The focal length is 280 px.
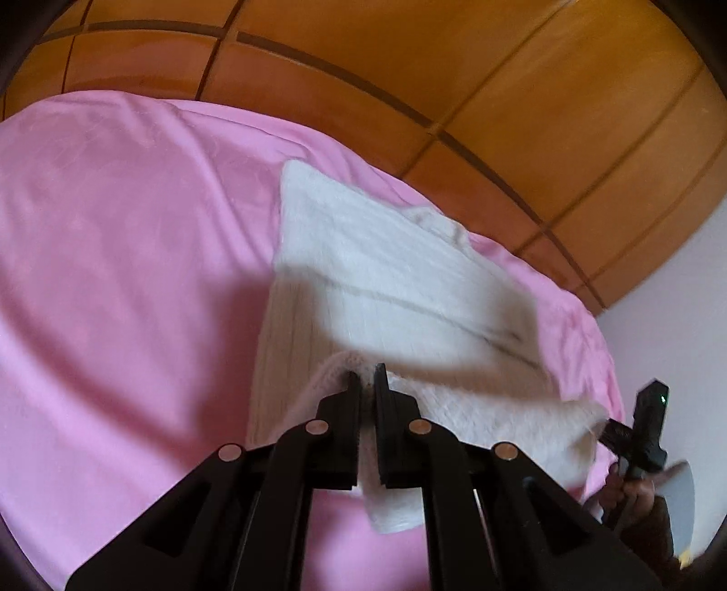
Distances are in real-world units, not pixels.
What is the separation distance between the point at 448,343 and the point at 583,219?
608mm

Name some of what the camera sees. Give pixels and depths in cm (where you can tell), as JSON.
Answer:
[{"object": "cream knit sweater", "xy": [387, 277], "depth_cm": 27.2}, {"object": "wooden wardrobe", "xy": [454, 69]}, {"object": "pink bedspread", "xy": [113, 272]}]

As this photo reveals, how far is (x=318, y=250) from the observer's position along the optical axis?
24.2 cm

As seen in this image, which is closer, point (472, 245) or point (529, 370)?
point (529, 370)

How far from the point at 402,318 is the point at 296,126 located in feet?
1.050

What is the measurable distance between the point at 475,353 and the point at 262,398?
0.234 meters

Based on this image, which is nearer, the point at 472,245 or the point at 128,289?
the point at 128,289

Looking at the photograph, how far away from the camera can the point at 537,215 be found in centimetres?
53.9

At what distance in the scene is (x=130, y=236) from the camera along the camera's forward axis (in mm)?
164

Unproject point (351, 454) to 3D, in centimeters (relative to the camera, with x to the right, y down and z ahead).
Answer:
(-0.3, 4.0, 6.9)

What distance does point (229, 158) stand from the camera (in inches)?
10.66

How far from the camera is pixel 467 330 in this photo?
0.308 metres

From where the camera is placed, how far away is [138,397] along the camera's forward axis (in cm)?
12.4

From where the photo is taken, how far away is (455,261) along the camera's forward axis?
33.7 centimetres

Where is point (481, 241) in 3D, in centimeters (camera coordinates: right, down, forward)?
(25.9, -13.7, 55.3)

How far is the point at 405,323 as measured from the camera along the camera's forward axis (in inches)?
10.45

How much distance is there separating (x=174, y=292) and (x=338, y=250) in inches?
5.77

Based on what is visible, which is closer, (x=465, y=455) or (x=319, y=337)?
(x=465, y=455)
